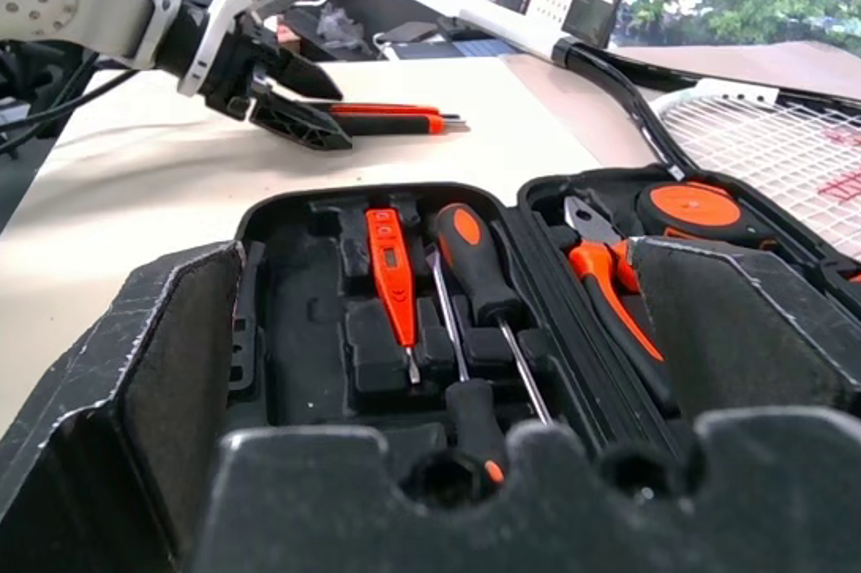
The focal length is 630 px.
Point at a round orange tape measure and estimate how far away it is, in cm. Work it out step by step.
Location: (684, 210)
Edge pixels: (637, 203), (760, 220)
Apparent size = √((760 − 637)² + (220 − 203)²) = 124 px
Physical size ≈ 6.3 cm
Distance from the camera = focal length × physical size ÷ apparent size = 630 × 6.3 ÷ 124 = 32.0 cm
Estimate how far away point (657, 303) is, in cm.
9.5
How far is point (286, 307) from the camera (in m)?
0.29
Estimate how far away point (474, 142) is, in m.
0.47
